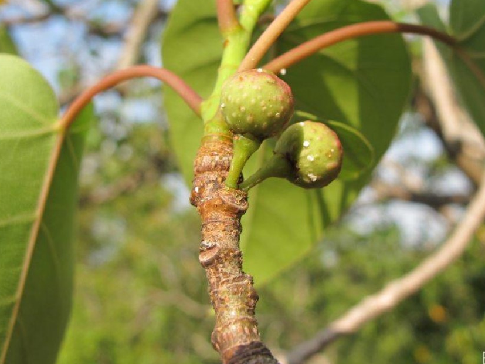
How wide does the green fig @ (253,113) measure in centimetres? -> 1.2
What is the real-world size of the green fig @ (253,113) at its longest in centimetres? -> 2.1
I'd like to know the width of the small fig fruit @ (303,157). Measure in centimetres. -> 1.2
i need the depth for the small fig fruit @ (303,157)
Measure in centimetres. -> 17.1
